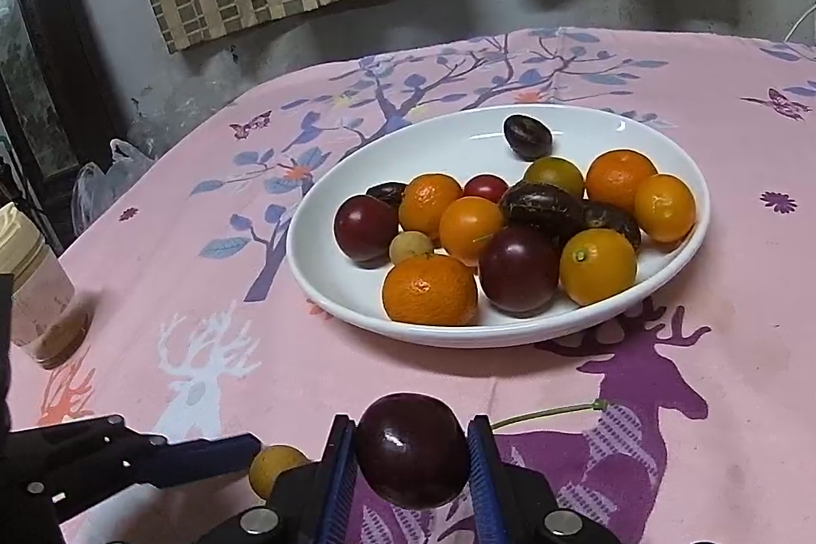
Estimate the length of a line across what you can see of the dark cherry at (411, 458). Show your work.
Actual size ≈ 2.9 cm
Opposite edges: (411, 393), (411, 509)
Size in pixels = 509 - 393 = 116 px
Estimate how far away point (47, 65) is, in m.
1.073
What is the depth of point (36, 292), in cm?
29.1
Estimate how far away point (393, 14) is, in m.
0.996
